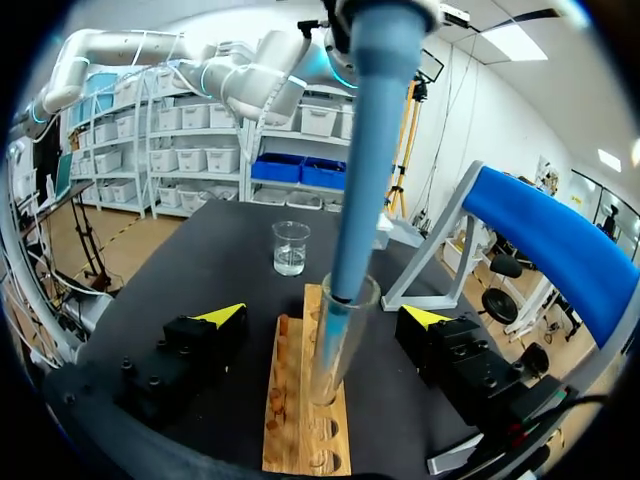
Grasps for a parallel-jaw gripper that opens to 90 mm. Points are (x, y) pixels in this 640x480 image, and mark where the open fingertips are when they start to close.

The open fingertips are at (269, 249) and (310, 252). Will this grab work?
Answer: Yes

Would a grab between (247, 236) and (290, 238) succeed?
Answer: No

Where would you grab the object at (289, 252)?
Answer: [[266, 242], [313, 246]]

